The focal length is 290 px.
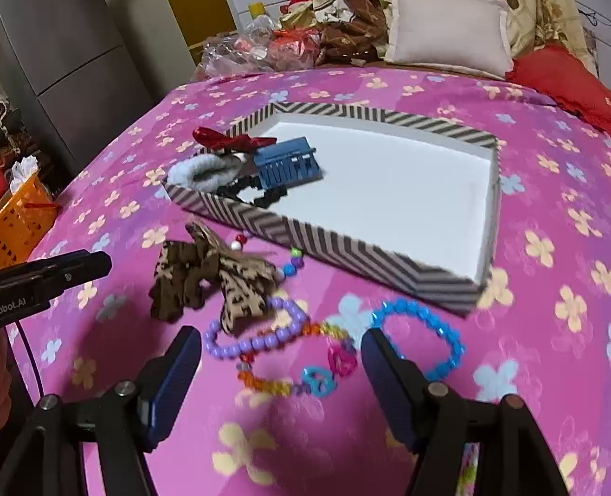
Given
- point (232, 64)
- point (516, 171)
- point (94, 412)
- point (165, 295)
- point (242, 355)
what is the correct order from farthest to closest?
point (232, 64), point (516, 171), point (165, 295), point (242, 355), point (94, 412)

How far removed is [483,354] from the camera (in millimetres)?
156

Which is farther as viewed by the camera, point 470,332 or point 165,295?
point 165,295

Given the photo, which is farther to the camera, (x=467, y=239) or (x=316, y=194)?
(x=316, y=194)

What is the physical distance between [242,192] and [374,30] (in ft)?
2.525

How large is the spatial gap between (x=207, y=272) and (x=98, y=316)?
157 mm

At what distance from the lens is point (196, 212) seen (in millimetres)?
316

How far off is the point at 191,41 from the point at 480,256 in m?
1.567

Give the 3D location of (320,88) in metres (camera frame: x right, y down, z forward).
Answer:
(0.038, -0.330, 0.521)

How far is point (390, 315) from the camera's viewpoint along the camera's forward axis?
0.627 ft

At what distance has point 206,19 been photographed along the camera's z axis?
3.189ft

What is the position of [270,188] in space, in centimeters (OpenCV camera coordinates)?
(-3.6, -6.1, 28.6)

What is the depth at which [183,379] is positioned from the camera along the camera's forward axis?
0.278 ft

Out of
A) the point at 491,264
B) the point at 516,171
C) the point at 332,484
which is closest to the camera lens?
the point at 332,484

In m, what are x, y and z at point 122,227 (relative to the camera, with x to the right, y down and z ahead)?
(-0.256, -0.031, 0.339)

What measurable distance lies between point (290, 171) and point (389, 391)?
0.791ft

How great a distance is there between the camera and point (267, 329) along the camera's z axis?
0.659 ft

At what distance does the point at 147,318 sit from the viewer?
0.748 ft

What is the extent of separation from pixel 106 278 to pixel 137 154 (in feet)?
1.199

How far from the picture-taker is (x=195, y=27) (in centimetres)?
101.8

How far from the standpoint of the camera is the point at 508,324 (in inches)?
6.45

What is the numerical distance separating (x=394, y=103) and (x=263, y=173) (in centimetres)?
25.6

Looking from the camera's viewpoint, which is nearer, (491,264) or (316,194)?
(491,264)
